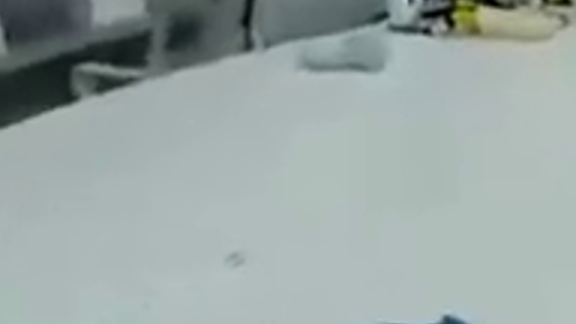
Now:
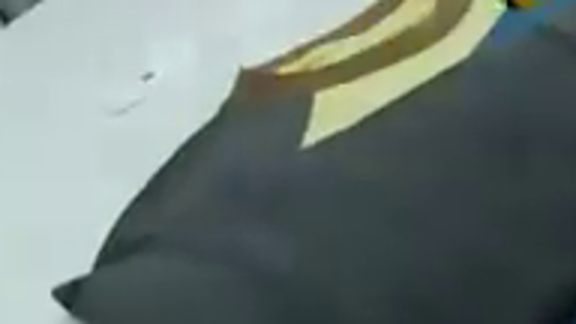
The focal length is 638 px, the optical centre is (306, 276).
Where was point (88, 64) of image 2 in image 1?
out of view
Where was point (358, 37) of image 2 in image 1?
out of view
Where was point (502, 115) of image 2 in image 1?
out of view
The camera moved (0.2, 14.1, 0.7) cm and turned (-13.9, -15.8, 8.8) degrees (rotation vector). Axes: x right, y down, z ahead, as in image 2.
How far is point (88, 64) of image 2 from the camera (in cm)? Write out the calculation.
Match in image 1: out of view, so can't triangulate
Estimated depth ≈ 44.9 cm
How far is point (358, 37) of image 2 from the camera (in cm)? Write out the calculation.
Match in image 1: out of view, so can't triangulate
Estimated depth ≈ 28.7 cm
